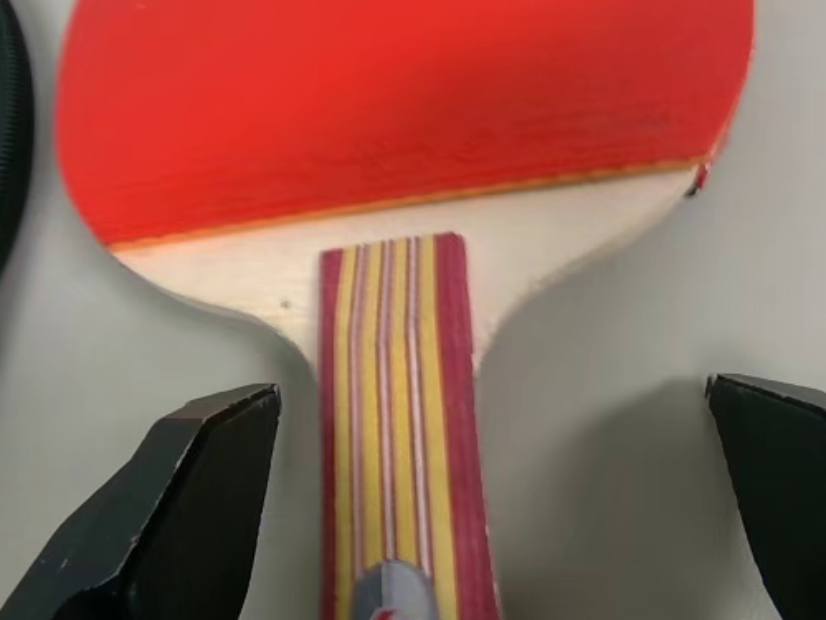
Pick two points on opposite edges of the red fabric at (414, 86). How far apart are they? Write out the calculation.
Actual size ≈ 13.3 cm
Edges: (60, 86), (740, 86)
Size in the image = 740 - 60 = 680 px
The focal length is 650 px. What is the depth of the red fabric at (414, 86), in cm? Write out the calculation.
Depth = focal length × actual size / size in the image = 650 × 13.3 / 680 = 12.7 cm
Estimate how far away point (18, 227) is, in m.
0.143
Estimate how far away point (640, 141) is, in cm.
10.7
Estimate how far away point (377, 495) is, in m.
0.090
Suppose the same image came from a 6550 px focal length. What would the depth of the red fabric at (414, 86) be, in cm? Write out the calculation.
Depth = focal length × actual size / size in the image = 6550 × 13.3 / 680 = 128.1 cm
